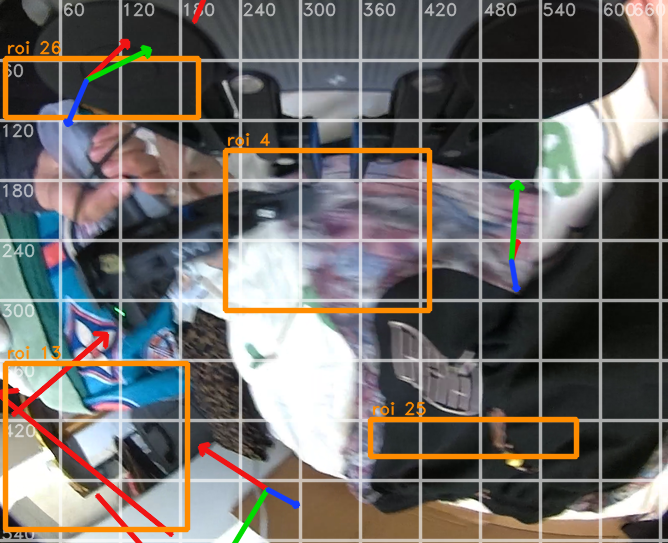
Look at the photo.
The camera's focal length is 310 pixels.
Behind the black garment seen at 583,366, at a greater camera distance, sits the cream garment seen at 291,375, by 26 centimeters.
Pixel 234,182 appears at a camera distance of 31 centimeters.
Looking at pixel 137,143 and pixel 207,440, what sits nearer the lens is pixel 137,143.
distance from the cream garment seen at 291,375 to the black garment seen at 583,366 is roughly 34 centimeters
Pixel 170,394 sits 61 centimeters from the camera.
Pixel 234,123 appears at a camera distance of 9 centimeters.
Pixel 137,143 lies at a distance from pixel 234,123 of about 15 centimeters.
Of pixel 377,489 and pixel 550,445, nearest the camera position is pixel 550,445.
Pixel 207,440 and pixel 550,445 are 93 centimeters apart.
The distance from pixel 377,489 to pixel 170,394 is 53 centimeters.
